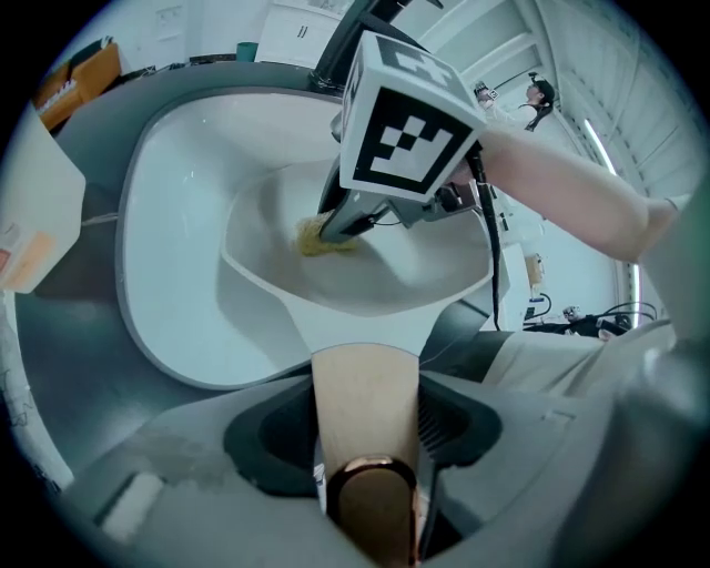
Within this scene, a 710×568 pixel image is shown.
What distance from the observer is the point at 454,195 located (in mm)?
136

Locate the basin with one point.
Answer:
(168, 155)

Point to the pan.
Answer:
[266, 221]

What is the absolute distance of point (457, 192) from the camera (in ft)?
0.442
